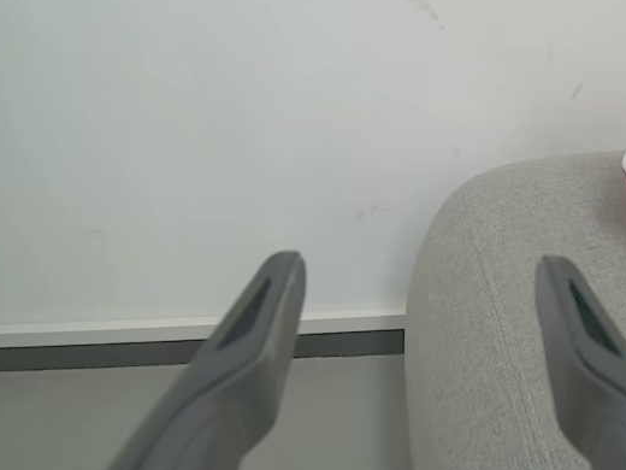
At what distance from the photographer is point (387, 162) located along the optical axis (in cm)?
61.2

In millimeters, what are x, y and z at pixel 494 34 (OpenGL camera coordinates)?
(168, 191, -531)

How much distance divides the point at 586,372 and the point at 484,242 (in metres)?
0.31

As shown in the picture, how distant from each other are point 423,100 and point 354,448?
380mm

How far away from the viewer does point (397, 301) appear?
0.71 m

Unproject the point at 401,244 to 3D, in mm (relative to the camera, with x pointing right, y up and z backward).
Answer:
(99, -10, -664)

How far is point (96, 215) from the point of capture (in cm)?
67.1

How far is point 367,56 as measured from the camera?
1.820ft

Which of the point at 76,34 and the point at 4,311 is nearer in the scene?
the point at 76,34

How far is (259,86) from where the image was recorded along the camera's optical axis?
1.904 ft

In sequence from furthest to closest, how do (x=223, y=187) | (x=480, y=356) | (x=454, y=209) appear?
(x=223, y=187) > (x=454, y=209) > (x=480, y=356)

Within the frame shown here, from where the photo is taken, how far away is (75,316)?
74.7 centimetres

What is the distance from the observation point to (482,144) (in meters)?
0.59

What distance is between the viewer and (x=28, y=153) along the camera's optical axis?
0.64m

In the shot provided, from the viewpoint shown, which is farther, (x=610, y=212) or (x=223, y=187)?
(x=223, y=187)

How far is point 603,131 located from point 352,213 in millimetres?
285

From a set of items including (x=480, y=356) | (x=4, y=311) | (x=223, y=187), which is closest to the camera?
(x=480, y=356)

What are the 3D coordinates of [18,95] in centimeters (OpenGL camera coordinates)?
(-27.5, 13.2, -60.6)

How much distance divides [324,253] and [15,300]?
361 mm

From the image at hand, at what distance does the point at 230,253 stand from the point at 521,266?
16.18 inches

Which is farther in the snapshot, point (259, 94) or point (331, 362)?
point (331, 362)

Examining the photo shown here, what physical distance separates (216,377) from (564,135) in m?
0.58

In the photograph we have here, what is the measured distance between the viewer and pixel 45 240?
69.2cm
